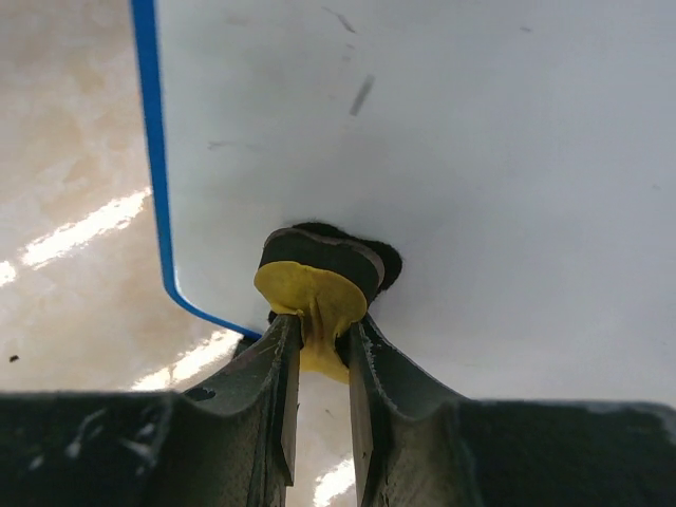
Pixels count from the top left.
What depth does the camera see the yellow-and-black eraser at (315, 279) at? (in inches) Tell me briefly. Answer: Around 4.6 inches.
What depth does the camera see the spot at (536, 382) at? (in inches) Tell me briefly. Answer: Around 6.7 inches.
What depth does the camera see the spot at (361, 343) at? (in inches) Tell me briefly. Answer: Around 4.1 inches.
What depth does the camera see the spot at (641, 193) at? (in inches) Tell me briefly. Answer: Around 3.8 inches.
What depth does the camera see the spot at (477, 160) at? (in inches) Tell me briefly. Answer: Around 3.8 inches.
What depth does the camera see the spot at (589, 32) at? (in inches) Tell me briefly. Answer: Around 2.9 inches.
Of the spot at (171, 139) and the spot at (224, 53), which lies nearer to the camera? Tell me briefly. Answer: The spot at (224, 53) is closer to the camera.
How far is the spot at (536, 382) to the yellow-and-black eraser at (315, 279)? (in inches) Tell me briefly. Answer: Straight line: 4.5 inches.
